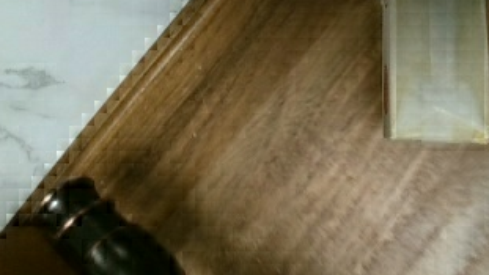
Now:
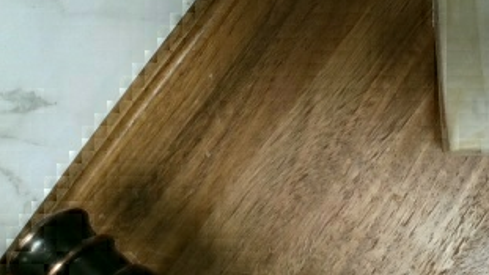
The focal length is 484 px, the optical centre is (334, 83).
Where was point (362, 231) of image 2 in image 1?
[321, 206]
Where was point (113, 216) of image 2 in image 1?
[113, 183]
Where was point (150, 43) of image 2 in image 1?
[149, 32]
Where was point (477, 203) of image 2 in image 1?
[416, 187]
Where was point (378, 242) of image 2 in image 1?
[333, 215]
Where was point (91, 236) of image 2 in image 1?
[97, 199]
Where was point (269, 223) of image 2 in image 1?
[244, 196]
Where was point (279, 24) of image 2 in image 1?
[260, 26]
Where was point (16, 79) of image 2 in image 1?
[29, 59]
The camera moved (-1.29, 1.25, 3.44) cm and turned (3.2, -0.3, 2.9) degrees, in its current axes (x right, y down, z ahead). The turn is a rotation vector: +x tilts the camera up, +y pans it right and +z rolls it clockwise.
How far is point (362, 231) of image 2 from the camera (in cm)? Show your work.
In image 1: (321, 206)
Lens distortion: small
With the camera's turn undone = (321, 206) rotated by (-3.2, 0.3, -2.9) degrees = (330, 236)
Parallax in x = 330 - 362 = -32 px
Pixels from centre = 330 - 334 = -4 px
Depth = (focal length × move right - pixels from centre × move ahead) / parallax = (484 × (-1.29) - (-4) × 3.44) / (-32) = (-624.36 - (-13.76)) / (-32) = -610.6 / (-32) = 19.1 cm
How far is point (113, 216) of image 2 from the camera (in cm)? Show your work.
In image 1: (113, 183)
Lens distortion: small
With the camera's turn undone = (113, 183) rotated by (-3.2, 0.3, -2.9) degrees = (119, 222)
Parallax in x = 119 - 113 = 6 px, too small to triangulate
Depth ≈ 21.0 cm
